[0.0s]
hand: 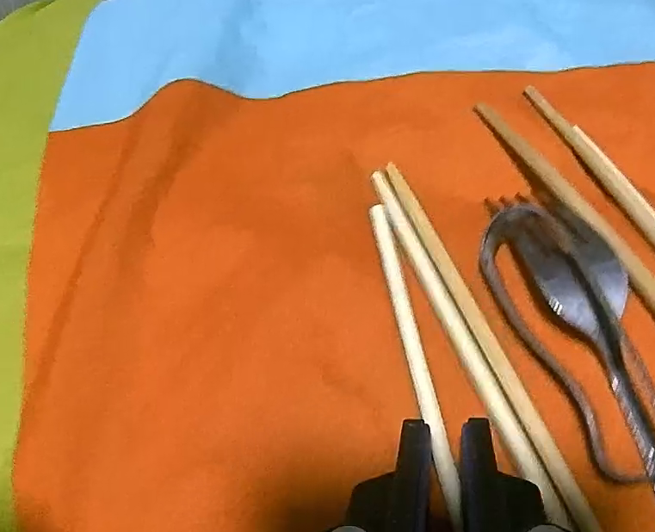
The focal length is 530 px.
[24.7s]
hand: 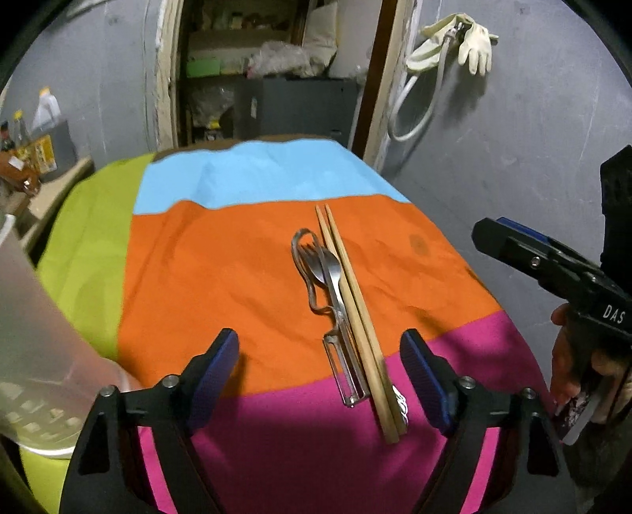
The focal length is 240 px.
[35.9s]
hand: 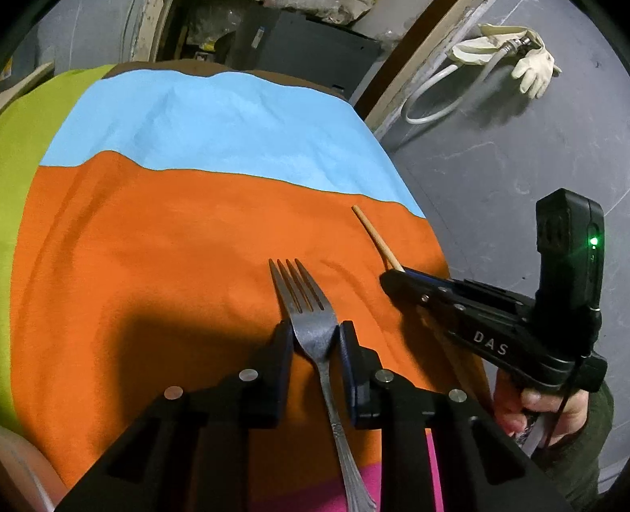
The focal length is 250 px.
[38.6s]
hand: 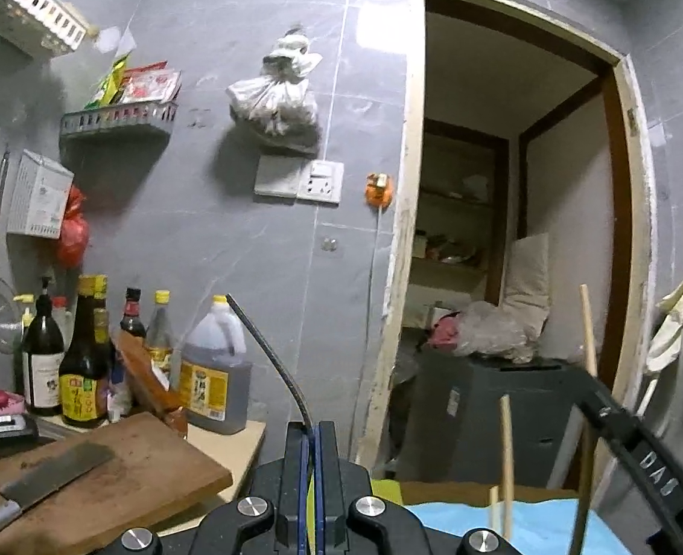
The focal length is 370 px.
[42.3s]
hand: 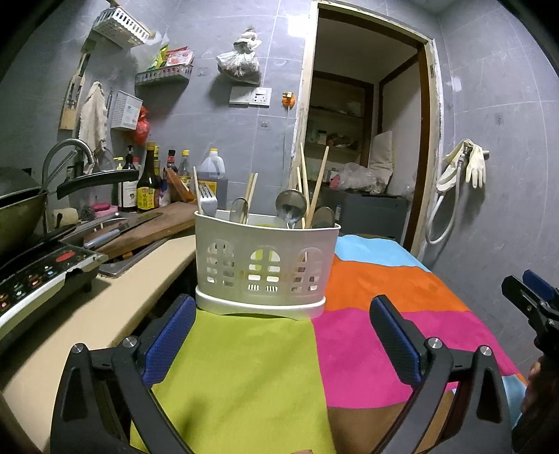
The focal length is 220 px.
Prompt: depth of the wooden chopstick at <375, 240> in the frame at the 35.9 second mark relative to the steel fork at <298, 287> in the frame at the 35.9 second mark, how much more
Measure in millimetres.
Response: Looks like 52 mm.

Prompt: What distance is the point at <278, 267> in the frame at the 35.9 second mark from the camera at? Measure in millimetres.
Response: Depth: 141 mm.

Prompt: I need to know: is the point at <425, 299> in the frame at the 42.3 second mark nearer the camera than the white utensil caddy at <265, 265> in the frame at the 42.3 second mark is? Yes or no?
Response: no

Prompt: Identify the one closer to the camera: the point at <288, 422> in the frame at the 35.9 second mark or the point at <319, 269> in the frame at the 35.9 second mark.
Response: Pretty sure it's the point at <288, 422> in the frame at the 35.9 second mark.

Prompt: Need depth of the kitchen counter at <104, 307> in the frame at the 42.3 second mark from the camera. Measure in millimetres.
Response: It's about 203 mm away.

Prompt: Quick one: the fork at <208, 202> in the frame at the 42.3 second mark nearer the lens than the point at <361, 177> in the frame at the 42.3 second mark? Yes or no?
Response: yes

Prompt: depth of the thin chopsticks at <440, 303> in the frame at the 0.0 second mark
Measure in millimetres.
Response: Estimated at 138 mm.

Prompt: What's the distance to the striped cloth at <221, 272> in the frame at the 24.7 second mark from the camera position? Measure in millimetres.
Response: Around 184 mm.

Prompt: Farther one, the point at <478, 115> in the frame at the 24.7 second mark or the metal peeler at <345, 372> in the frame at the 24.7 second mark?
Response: Looks like the point at <478, 115> in the frame at the 24.7 second mark.

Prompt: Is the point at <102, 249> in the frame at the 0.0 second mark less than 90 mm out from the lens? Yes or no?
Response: no

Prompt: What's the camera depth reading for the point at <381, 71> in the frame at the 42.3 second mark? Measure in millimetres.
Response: About 1526 mm.

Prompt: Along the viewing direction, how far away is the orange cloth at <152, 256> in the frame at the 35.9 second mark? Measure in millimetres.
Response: Roughly 105 mm.

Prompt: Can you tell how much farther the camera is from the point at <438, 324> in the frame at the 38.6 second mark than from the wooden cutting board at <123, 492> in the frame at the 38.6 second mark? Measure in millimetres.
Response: The gap is 1463 mm.

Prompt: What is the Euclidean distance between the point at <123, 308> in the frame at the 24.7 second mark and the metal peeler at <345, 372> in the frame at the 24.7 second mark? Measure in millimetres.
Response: I'd say 174 mm.

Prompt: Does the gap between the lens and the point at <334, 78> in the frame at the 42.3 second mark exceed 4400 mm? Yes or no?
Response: no

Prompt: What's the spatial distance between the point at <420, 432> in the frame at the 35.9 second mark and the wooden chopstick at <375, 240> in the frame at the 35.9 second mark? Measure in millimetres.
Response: Just about 152 mm.

